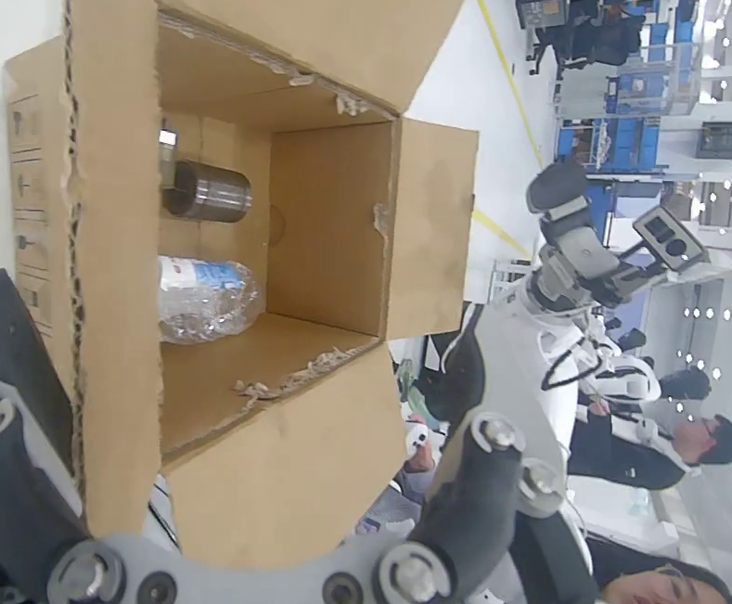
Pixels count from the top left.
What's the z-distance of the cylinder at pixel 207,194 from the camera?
Around 37.0cm.
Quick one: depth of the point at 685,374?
286.2cm from the camera.
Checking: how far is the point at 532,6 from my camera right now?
469.0cm.
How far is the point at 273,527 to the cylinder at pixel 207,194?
The distance is about 26.8cm.
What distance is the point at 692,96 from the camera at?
Approximately 739.5cm.
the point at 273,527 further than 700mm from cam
No.
